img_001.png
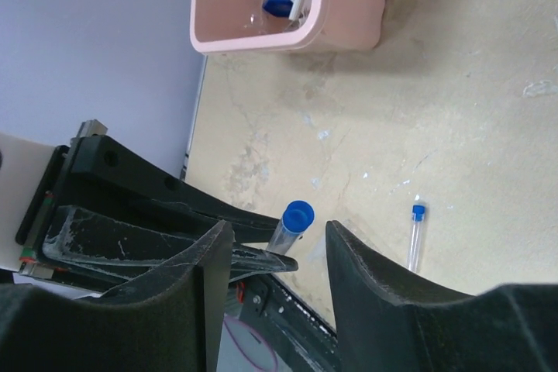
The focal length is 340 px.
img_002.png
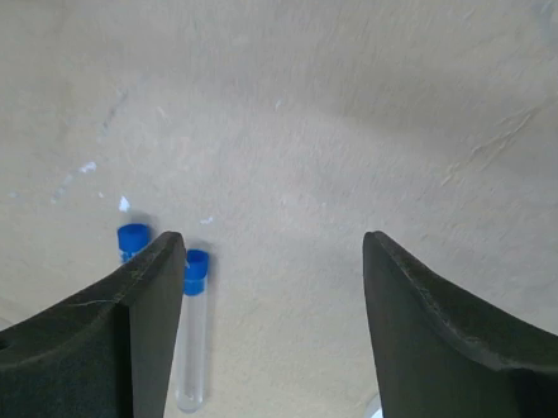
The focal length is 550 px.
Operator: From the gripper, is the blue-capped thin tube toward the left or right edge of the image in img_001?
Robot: right
